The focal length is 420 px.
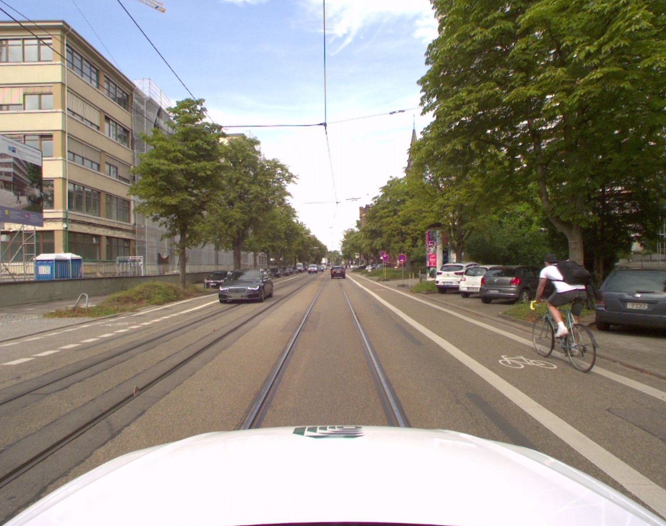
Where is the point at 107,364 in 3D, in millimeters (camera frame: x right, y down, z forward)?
(-3622, 1607, 6638)

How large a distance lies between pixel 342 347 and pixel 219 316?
638 cm

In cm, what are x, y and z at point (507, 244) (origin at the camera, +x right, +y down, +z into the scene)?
(1194, -123, 2930)

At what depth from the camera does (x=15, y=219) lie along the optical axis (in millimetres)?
17352

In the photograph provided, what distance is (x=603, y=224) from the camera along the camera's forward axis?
17.9 m

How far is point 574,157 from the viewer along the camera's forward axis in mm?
12925

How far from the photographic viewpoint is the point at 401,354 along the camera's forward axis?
23.4 ft

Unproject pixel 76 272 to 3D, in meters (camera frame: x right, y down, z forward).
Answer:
(-13.95, 0.52, 22.44)

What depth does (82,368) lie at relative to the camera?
6.47 metres

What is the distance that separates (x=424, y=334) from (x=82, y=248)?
120 ft

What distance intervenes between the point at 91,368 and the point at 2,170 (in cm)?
1529

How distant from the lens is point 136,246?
44993 mm

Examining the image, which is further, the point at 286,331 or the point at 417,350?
the point at 286,331

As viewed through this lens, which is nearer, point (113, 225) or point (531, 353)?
point (531, 353)

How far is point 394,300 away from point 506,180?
6774 mm

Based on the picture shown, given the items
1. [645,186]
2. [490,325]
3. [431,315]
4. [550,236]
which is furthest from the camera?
[550,236]

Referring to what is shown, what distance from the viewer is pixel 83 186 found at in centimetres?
3645

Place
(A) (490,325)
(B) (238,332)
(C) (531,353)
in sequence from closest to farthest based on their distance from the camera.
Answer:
(C) (531,353)
(B) (238,332)
(A) (490,325)

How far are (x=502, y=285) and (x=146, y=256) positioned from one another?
130ft

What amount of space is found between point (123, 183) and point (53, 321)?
34.2m

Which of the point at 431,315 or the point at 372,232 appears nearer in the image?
the point at 431,315

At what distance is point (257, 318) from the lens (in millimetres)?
12236

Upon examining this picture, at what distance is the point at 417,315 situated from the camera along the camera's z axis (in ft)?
43.0
